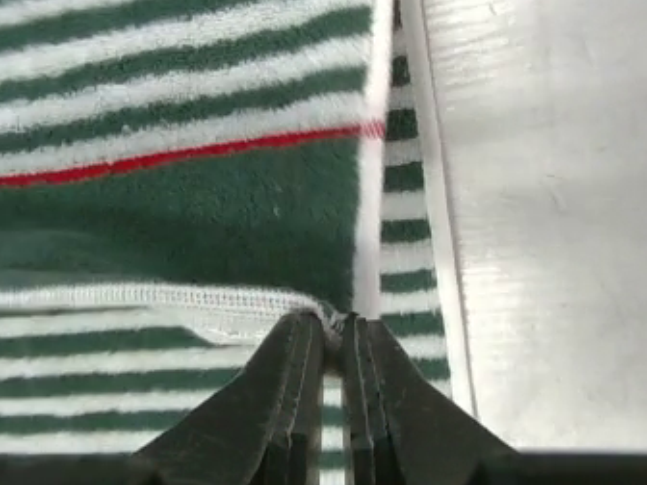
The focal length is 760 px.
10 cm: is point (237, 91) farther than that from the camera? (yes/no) Yes.
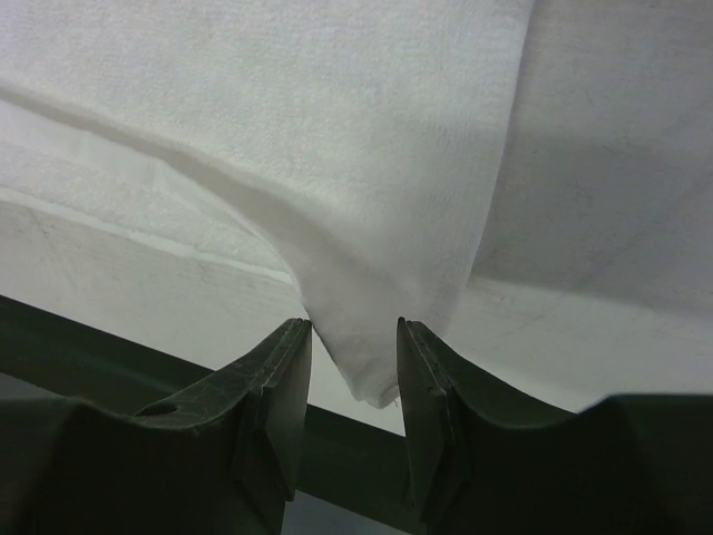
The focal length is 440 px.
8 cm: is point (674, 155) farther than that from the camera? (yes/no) Yes.
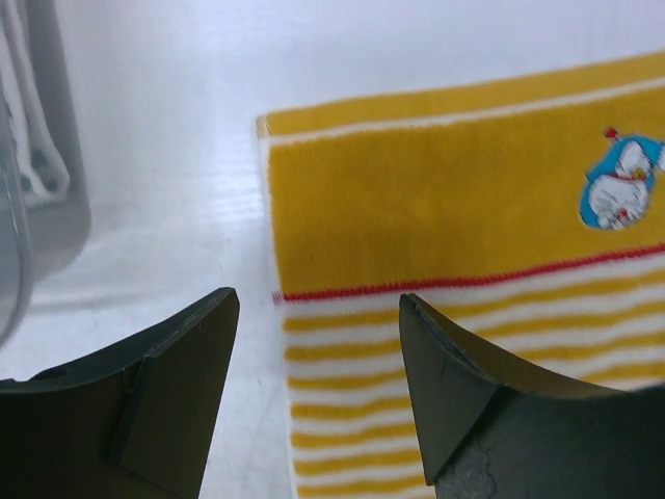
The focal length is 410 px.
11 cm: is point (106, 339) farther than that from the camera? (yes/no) Yes.
